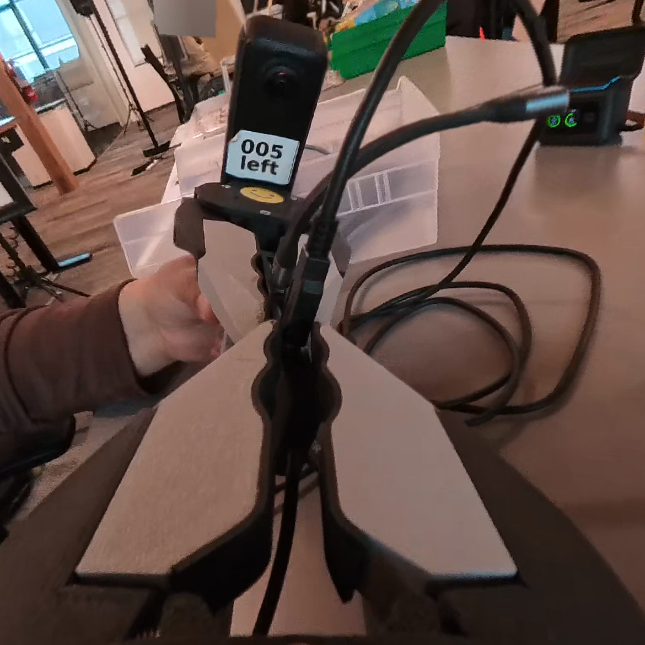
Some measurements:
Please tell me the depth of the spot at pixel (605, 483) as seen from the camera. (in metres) 0.203
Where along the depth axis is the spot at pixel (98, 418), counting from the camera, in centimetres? 33.6
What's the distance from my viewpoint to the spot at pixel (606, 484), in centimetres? 20.3
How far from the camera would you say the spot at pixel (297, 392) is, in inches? 5.4
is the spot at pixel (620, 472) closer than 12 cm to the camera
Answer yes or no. No
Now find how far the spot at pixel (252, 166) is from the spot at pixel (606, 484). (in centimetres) 24.9
